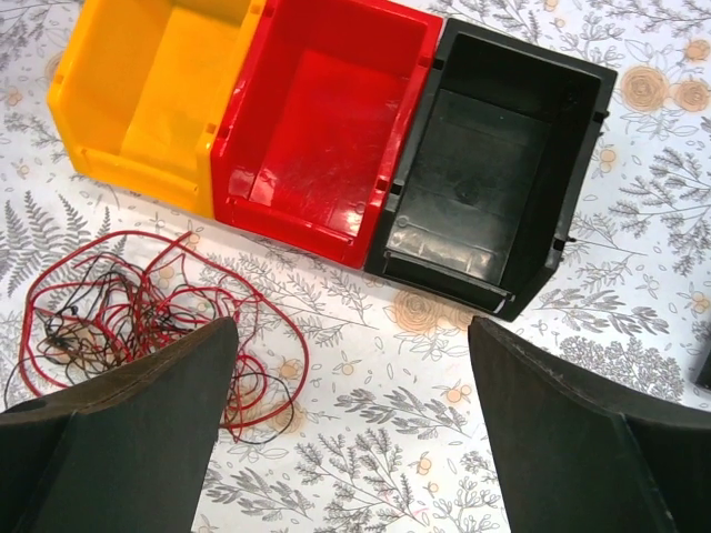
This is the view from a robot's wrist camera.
Question: Which way along the image's horizontal axis does the red plastic bin near column 314, row 128 need to go to meet the black plastic bin near column 478, row 215? Reply with left or right.
Answer: right

Question: Versus the black plastic bin near column 478, row 215, is the yellow bin near column 147, row 74 further right or further left in the image?
Answer: left

Question: Image question: is the black plastic bin near column 478, row 215 up or down from the red plastic bin near column 314, row 128?
Answer: down

